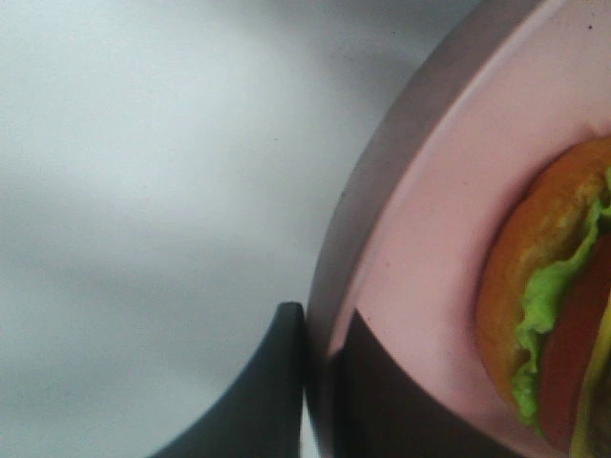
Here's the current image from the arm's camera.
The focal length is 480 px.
Measured from the camera, the spot at (266, 156) is 9.2 inches away.
Measured from the camera, the spot at (202, 153) is 8.6 inches away.
Measured from the camera, the spot at (240, 21) is 8.2 inches away.
Measured from the camera, the spot at (144, 50) is 7.7 inches away.
Measured from the camera, the spot at (427, 112) is 3.1 inches away.
Measured from the camera, the spot at (103, 369) is 9.0 inches away.
